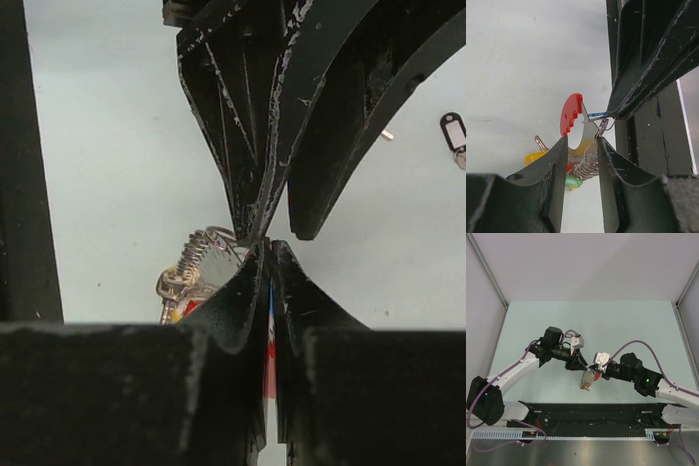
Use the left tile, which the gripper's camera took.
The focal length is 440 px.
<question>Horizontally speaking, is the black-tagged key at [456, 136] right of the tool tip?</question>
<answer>Yes</answer>
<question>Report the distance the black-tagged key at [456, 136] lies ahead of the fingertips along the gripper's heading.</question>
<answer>266 millimetres from the fingertips.</answer>
